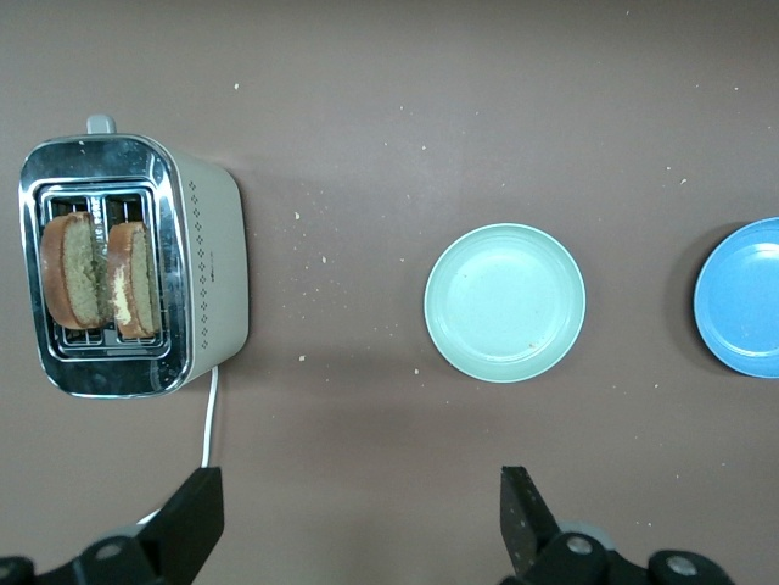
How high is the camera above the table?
Roughly 605 mm
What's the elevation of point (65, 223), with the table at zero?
Roughly 208 mm
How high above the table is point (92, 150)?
Roughly 181 mm
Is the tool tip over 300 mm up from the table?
Yes
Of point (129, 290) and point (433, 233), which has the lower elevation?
Point (433, 233)
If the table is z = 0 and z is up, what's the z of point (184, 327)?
Roughly 176 mm
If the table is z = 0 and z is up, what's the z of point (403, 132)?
Roughly 0 mm
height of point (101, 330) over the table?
Roughly 178 mm
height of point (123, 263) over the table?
Roughly 221 mm
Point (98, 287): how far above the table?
Roughly 181 mm
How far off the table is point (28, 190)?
Roughly 183 mm
